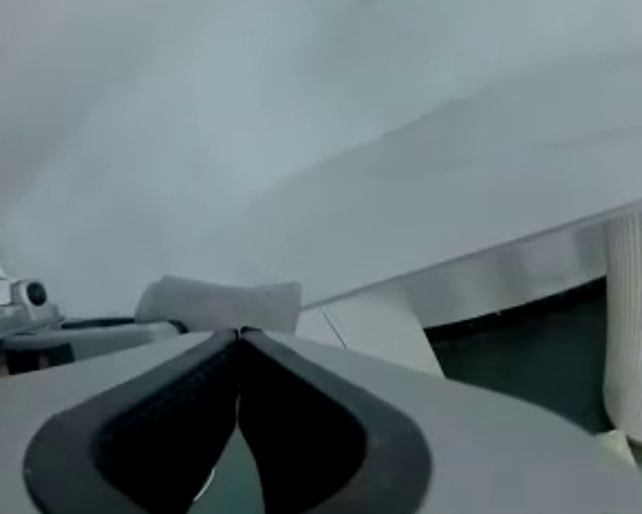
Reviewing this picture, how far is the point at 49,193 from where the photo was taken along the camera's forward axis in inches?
48.21

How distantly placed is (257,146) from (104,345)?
795mm

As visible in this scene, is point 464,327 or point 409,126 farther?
point 464,327

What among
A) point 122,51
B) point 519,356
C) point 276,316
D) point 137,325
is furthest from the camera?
point 519,356

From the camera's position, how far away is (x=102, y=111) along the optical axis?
0.90 metres

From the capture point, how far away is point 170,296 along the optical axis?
0.20 m

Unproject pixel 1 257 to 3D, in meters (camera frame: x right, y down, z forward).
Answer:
(-2.336, 0.171, 1.829)

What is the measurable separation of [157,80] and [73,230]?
98.0 centimetres

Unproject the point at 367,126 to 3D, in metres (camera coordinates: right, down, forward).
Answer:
(0.123, -0.312, 0.784)

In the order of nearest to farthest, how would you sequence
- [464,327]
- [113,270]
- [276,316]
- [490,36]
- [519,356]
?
[276,316] → [490,36] → [519,356] → [464,327] → [113,270]

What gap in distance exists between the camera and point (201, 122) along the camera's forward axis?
85.8 cm

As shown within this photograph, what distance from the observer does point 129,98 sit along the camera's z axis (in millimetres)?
848

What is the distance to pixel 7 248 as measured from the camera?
1.71 meters

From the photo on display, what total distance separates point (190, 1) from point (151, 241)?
912mm

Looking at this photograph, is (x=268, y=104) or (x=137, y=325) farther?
(x=268, y=104)

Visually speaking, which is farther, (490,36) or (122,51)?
(122,51)

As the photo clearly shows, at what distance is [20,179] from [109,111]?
892mm

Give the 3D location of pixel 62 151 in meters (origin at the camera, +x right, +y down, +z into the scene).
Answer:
(-1.053, -0.383, 1.051)

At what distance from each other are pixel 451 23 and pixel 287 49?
38.6cm

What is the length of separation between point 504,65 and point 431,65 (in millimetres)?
165

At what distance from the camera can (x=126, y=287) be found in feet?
4.78

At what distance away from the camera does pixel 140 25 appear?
2.273 ft

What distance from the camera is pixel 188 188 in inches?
39.86
